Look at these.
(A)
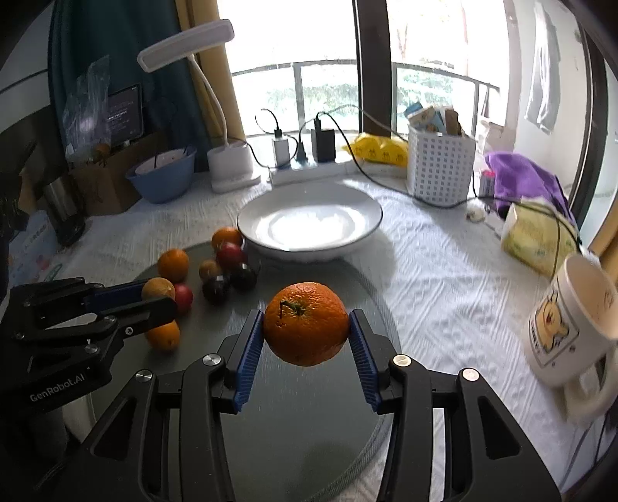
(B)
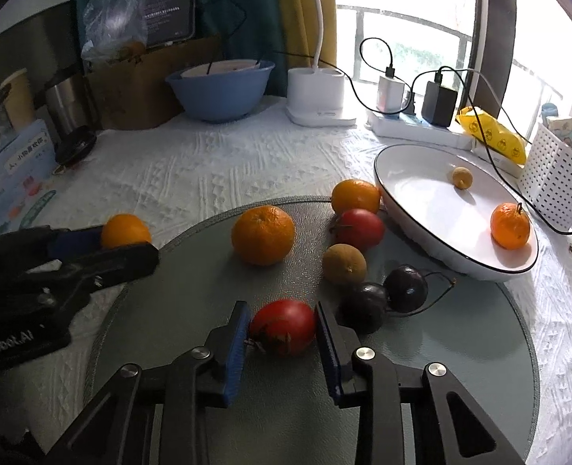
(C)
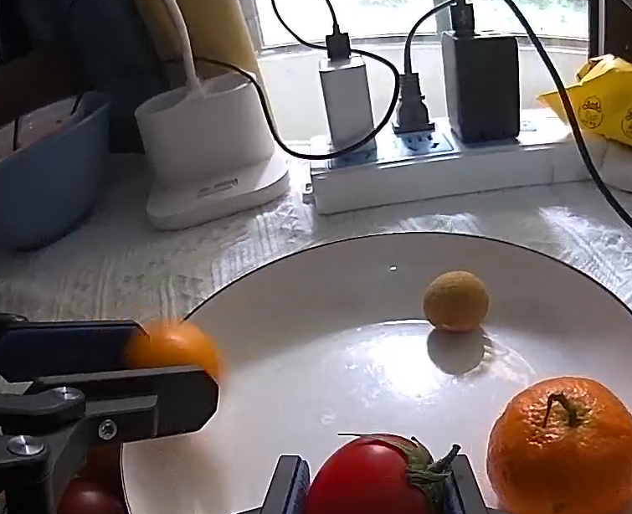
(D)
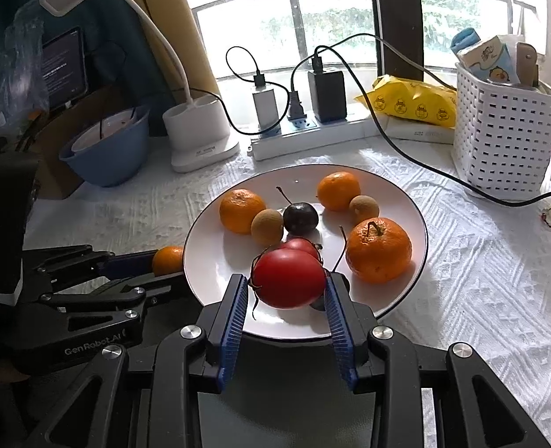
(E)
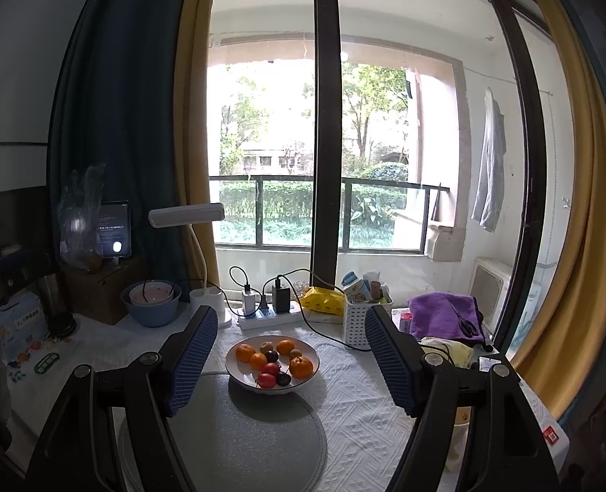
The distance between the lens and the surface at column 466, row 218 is one hundred ninety-two centimetres.
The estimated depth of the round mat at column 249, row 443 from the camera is twenty-seven centimetres.
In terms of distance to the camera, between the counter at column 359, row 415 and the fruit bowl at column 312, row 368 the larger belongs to the fruit bowl.
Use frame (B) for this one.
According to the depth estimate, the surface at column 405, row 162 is twenty-two centimetres from the camera.
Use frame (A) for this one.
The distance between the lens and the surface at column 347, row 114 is one hundred seventy-one centimetres.
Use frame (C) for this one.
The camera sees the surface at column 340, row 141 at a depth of thirty-one centimetres.
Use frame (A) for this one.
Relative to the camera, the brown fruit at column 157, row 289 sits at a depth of thirteen centimetres.
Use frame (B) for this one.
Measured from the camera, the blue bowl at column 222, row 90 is twenty-seven centimetres away.
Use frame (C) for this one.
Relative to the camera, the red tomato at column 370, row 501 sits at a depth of nine centimetres.
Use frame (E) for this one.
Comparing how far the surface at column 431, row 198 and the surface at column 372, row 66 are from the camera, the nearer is the surface at column 372, row 66.
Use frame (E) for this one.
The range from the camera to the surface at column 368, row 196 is two hundred eleven centimetres.
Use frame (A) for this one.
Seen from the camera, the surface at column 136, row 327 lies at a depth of ten centimetres.
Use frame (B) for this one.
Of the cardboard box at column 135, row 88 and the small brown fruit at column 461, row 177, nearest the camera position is the small brown fruit.
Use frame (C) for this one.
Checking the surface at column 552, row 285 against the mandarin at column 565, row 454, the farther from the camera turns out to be the surface at column 552, row 285.
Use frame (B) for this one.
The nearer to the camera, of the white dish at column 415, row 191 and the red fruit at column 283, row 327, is the red fruit.
